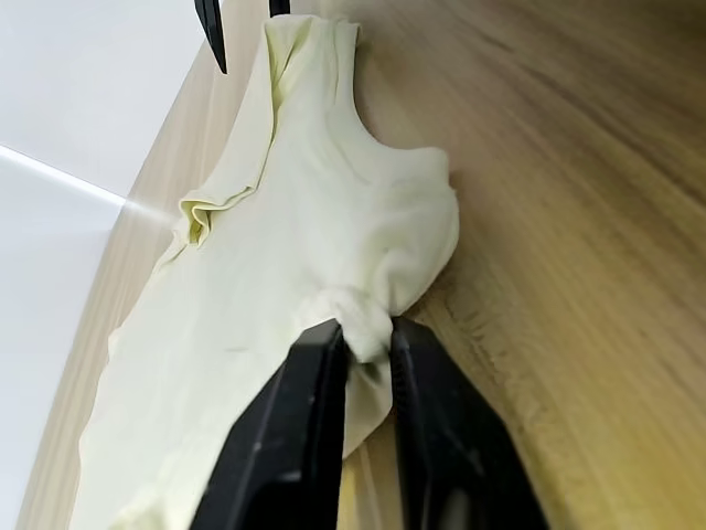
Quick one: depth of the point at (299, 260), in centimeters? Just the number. 15.1
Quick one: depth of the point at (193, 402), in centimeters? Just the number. 18.2
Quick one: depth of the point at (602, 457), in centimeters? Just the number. 7.5
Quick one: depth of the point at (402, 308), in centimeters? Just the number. 9.6
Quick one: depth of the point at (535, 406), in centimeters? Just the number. 8.7
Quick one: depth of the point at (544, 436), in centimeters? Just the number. 8.4
